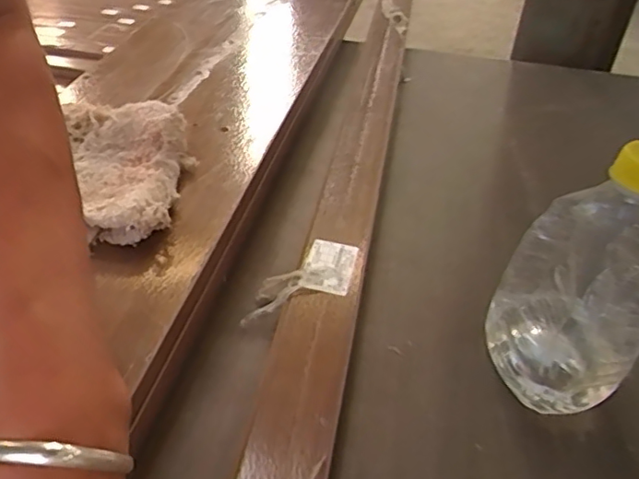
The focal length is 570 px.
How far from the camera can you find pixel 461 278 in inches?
20.32

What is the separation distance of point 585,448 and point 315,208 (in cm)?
29.5

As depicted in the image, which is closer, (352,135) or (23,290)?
(23,290)

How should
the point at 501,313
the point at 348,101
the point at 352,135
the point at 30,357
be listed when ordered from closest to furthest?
the point at 30,357 < the point at 501,313 < the point at 352,135 < the point at 348,101

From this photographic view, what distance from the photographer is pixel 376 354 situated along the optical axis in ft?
1.47

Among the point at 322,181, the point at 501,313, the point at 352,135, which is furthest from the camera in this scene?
the point at 352,135

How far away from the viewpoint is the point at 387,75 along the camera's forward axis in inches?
29.52

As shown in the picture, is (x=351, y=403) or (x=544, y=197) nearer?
(x=351, y=403)

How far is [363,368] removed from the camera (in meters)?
0.44

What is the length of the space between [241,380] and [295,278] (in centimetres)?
9.6

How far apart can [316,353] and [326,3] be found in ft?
1.86

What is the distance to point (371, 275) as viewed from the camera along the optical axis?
52.4 cm

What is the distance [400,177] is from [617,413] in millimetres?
301

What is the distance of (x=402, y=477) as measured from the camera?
14.72 inches

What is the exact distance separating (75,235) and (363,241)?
28.2cm

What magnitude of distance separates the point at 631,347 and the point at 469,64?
0.64 m

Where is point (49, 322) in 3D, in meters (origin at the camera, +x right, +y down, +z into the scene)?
(-0.115, 0.035, 0.237)

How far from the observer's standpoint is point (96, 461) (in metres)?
0.22

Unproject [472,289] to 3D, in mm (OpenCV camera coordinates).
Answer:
(132, 44, 505)

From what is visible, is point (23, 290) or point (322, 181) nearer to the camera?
point (23, 290)

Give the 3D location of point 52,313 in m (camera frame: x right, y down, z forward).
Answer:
(-0.115, 0.032, 0.240)

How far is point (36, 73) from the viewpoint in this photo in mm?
290

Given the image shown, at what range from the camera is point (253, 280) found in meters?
0.50
